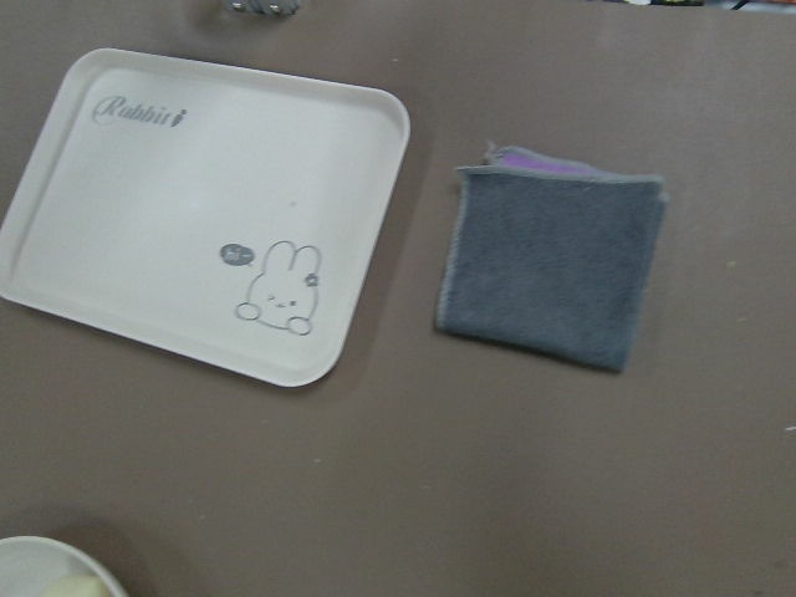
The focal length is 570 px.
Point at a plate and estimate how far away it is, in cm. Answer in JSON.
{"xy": [194, 217], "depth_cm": 44.2}
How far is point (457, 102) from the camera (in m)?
0.419
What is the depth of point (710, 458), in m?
0.336
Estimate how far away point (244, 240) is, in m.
0.429
